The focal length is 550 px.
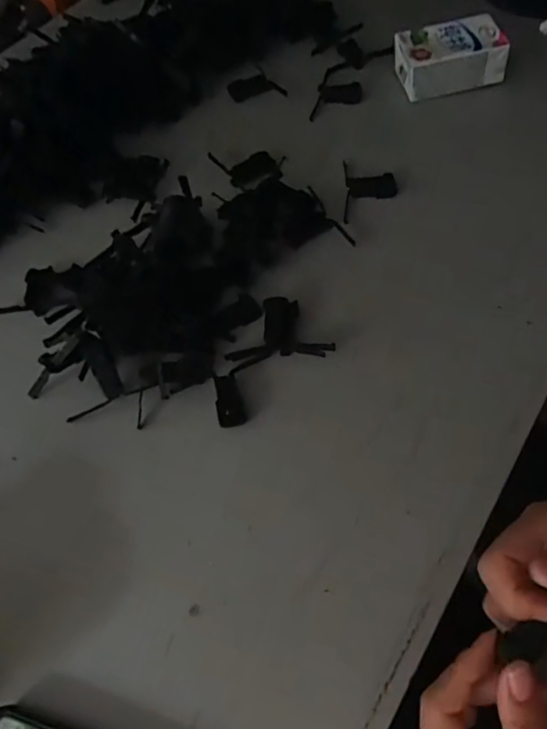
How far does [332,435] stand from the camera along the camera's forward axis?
1.311ft

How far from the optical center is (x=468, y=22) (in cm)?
60.0

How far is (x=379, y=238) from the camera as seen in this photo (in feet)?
1.640

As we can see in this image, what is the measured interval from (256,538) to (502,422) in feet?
0.632

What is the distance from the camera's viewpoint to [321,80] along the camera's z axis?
0.653 metres

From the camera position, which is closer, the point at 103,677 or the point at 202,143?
the point at 103,677

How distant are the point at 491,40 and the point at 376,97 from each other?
133 mm

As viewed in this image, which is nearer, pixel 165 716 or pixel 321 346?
pixel 165 716

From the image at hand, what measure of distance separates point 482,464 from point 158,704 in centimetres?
25.4

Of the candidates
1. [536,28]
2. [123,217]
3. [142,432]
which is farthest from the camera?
[536,28]

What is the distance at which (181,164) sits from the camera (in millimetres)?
597

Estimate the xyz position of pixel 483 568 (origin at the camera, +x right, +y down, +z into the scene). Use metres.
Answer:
(0.100, 0.097, 0.245)

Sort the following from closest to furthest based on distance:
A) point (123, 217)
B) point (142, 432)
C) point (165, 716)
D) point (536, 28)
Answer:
point (165, 716) → point (142, 432) → point (123, 217) → point (536, 28)

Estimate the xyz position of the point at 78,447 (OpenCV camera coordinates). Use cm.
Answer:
(-14.4, 6.4, 43.0)

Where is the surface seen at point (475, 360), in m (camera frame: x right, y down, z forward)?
(0.159, -0.002, 0.414)

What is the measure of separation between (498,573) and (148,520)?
0.792 feet

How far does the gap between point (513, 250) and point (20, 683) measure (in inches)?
19.19

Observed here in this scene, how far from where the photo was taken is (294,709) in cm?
30.8

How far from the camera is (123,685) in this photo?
33.2cm

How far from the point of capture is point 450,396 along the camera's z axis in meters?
0.399

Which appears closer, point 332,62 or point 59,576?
point 59,576

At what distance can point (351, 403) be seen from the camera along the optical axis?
1.336ft

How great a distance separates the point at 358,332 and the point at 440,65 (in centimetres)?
35.2
